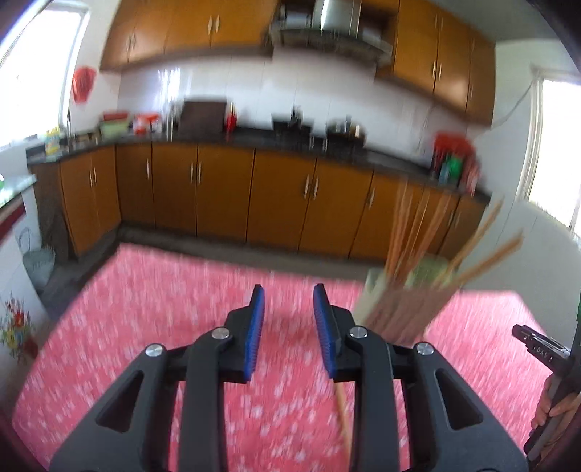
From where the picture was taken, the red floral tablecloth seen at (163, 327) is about 28 centimeters away.
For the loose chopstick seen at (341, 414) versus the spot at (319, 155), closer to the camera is the loose chopstick seen at (341, 414).
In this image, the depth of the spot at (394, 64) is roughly 112 centimeters.
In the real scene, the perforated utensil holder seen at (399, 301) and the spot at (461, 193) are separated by 170 centimeters, point to point.
